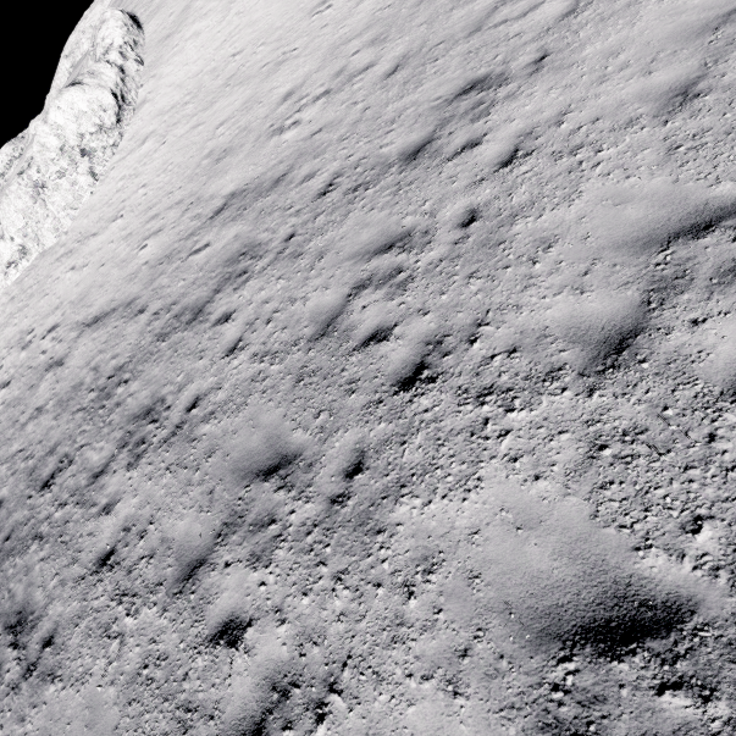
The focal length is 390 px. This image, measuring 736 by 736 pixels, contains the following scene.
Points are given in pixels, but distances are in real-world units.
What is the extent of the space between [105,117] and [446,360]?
2089cm

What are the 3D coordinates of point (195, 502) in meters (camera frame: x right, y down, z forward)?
(-2.60, 2.03, 5.87)

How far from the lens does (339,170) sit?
901 cm

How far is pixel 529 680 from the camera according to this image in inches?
114

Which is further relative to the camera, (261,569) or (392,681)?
(261,569)

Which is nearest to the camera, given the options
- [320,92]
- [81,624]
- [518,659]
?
[518,659]

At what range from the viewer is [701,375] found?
3472mm

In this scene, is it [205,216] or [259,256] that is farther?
[205,216]

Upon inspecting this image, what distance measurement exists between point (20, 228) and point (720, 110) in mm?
24915

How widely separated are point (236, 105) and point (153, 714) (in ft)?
54.8

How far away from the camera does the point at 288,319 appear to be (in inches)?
282

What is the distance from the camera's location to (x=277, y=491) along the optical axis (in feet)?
16.9

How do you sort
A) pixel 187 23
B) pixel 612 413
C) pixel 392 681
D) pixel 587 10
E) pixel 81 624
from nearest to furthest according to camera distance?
pixel 392 681 → pixel 612 413 → pixel 81 624 → pixel 587 10 → pixel 187 23

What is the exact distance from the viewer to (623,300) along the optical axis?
419cm

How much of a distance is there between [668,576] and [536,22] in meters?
10.1

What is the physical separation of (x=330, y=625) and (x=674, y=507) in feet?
10.7

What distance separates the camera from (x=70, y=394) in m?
10.8

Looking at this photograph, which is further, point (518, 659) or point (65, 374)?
point (65, 374)

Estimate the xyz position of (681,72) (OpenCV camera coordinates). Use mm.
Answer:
(4411, -4146, 5553)

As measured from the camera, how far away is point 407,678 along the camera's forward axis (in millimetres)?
3281

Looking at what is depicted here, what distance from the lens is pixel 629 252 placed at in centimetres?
446

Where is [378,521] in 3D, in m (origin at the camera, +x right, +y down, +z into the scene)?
(0.12, 1.66, 4.17)

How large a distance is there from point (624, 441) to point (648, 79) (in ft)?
18.6
